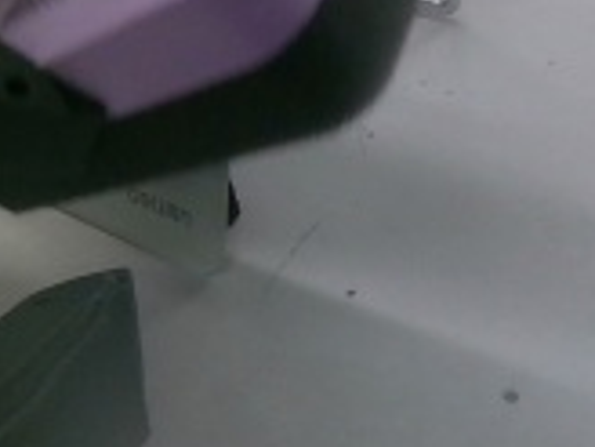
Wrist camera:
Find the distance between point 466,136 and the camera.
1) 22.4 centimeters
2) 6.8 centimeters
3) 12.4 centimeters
1
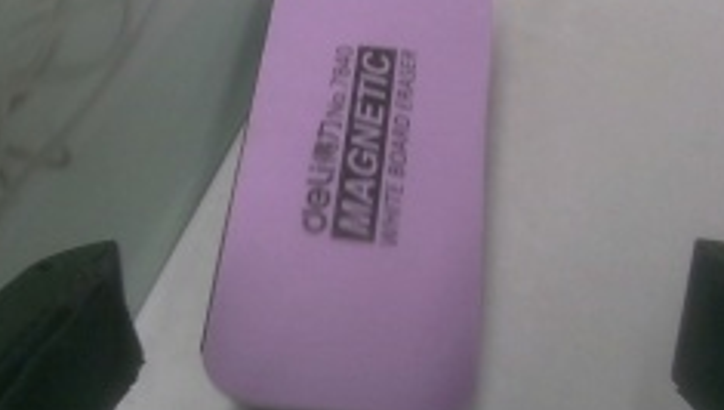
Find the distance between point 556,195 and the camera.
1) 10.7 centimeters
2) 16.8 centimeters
2
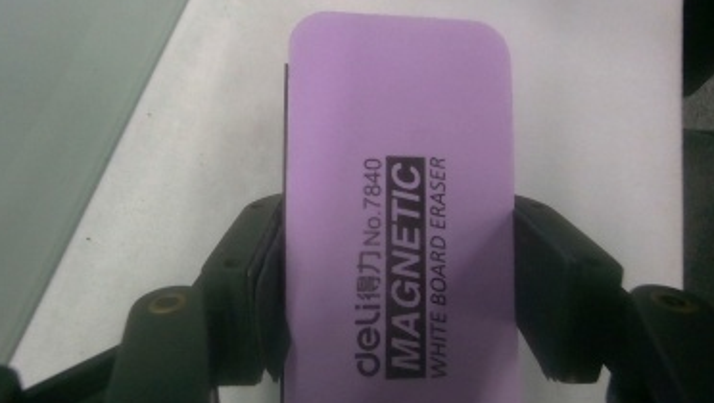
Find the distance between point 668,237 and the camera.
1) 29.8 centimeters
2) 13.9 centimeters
2
